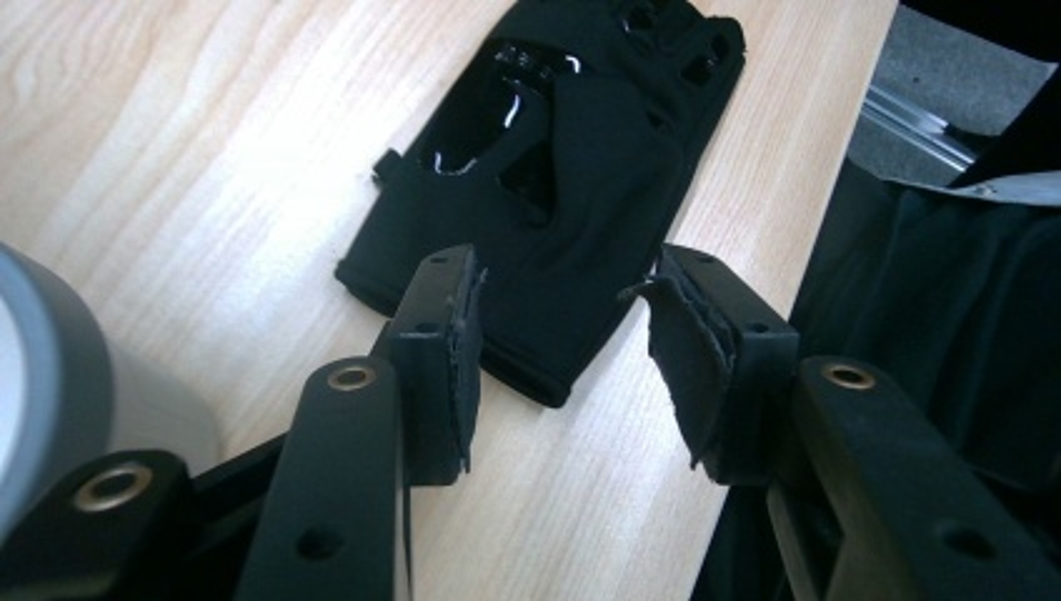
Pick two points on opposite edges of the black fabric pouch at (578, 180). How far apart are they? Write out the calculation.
Physical size: about 9.2 cm
Opposite edges: (441, 108), (666, 227)
Size in the image = sqrt((666 - 441)^2 + (227 - 108)^2) = 255 px
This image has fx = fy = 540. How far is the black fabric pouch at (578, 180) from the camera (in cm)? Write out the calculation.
Distance from the camera = focal length * physical size / size in the image = 540 * 9.2 / 255 = 19.5 cm
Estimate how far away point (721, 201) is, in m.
0.216
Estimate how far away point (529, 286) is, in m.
0.174
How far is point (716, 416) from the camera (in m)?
0.081
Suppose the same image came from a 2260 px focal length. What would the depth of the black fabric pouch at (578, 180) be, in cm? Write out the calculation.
Distance from the camera = focal length * physical size / size in the image = 2260 * 9.2 / 255 = 81.5 cm
